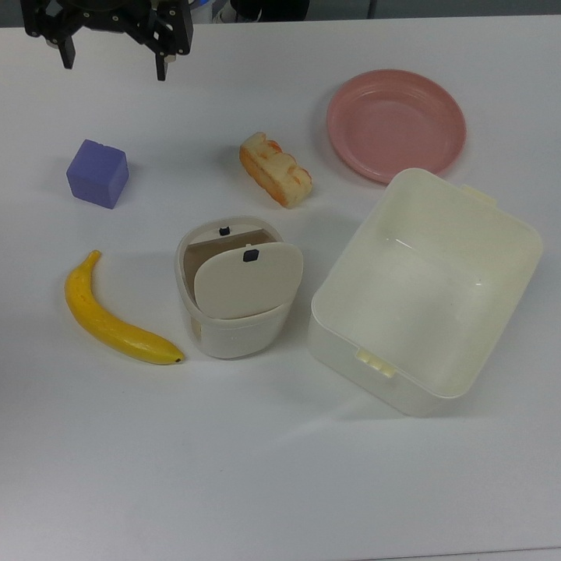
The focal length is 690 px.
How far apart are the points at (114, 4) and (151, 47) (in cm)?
7.8
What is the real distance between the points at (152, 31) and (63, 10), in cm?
8.6
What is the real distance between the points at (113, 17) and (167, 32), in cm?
6.4
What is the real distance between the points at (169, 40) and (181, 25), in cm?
3.4
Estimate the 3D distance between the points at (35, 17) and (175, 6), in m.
0.13
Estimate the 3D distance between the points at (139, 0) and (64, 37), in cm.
9.4
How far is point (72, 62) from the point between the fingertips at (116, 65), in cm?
4.4
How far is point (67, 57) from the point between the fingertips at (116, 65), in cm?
4.8
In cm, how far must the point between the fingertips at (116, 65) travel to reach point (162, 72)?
5.1
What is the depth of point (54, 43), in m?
0.66
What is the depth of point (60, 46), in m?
0.66
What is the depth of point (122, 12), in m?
0.60
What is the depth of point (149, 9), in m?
0.60
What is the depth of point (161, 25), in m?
0.64
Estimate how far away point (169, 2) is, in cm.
59.1
